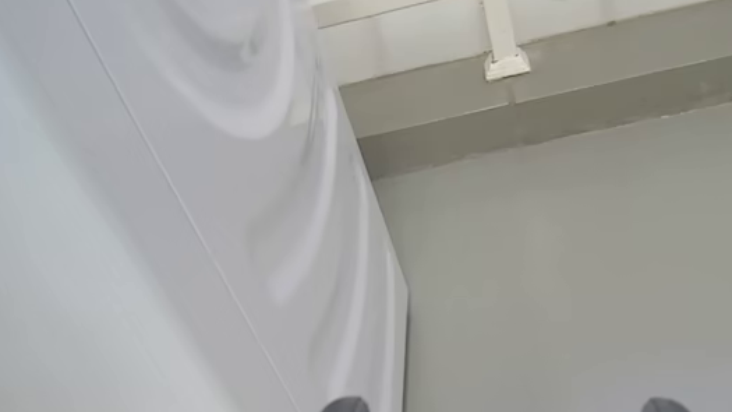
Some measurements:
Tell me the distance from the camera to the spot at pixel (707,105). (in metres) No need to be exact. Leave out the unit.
0.98
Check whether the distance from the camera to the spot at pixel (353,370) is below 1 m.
Yes
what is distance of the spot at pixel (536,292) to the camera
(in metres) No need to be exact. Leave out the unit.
0.72
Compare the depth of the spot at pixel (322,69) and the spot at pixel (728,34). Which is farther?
spot at pixel (728,34)
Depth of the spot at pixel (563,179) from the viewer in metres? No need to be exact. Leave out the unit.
0.92
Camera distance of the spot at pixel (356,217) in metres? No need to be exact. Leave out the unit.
0.60
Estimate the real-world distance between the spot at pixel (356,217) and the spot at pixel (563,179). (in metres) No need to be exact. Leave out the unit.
0.43
